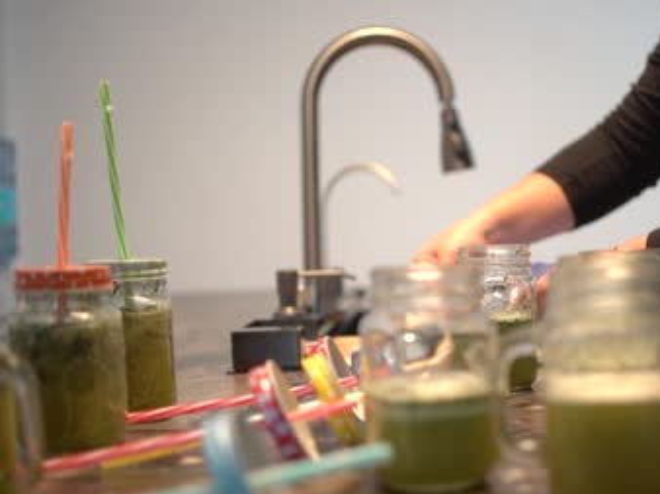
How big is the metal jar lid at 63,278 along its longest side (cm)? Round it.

6cm

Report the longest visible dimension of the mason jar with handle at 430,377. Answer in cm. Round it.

14cm

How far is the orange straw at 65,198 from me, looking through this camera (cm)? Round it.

90cm

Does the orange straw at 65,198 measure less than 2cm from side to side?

Yes

